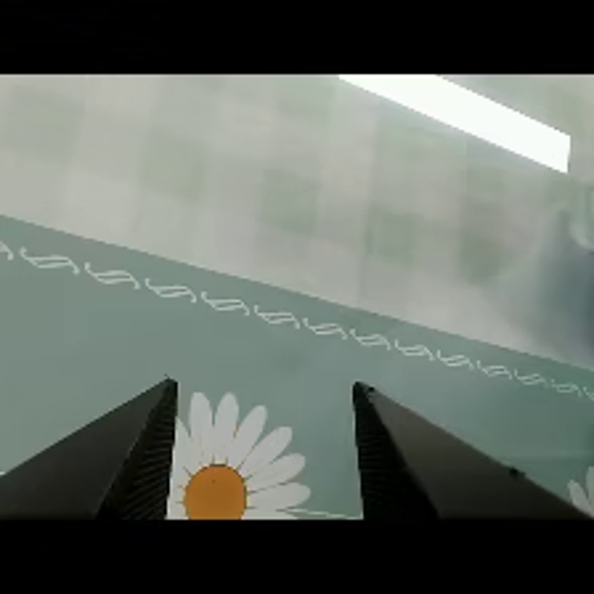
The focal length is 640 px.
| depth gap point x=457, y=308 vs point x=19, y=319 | 5 inches. |
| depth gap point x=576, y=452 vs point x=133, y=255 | 4 inches. |
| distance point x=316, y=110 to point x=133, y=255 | 7 inches. |
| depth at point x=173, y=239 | 15 inches. |
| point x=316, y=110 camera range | 17 inches. |
